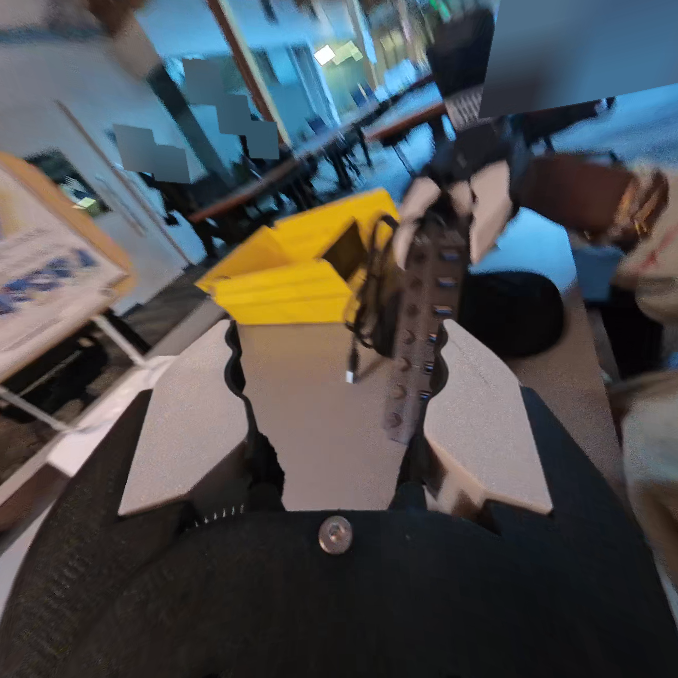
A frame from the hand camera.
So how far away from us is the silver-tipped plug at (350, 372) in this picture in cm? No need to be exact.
Looking through the camera, the silver-tipped plug at (350, 372) is about 30 centimetres away.
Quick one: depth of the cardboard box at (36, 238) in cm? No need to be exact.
The cardboard box at (36, 238) lies at roughly 40 centimetres from the camera.
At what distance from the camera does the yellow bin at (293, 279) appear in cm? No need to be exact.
The yellow bin at (293, 279) sits 37 centimetres from the camera.
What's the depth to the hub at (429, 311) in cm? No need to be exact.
The hub at (429, 311) has a depth from the camera of 22 centimetres.
